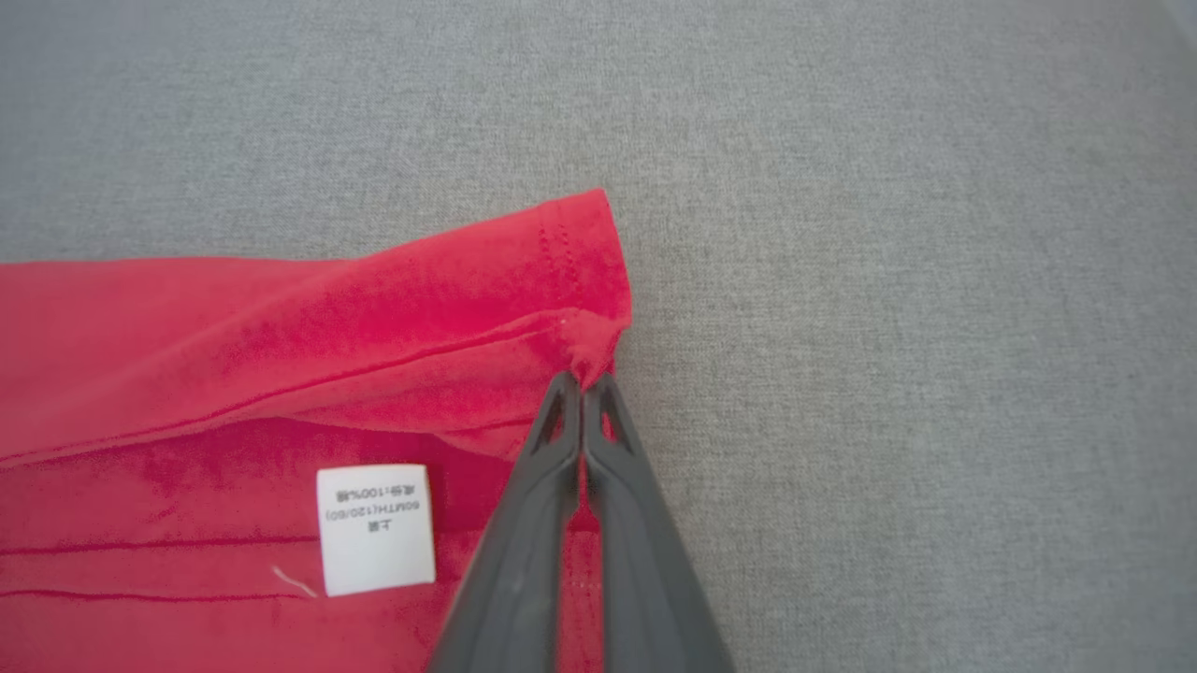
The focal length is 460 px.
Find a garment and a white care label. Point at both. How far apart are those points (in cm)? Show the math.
Garment: at (155, 445), depth ≈ 12.3 cm
White care label: at (371, 496), depth ≈ 11.2 cm
Difference in the image plane ≈ 6.8 cm
Depth difference = 12.3 − 11.2 = 1.1 cm
Total distance = √(difference in the image plane² + depth difference²) = √(6.8² + 1.1²) = 6.9 cm
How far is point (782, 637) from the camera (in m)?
0.118
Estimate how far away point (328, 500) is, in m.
0.111
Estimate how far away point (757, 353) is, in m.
0.137
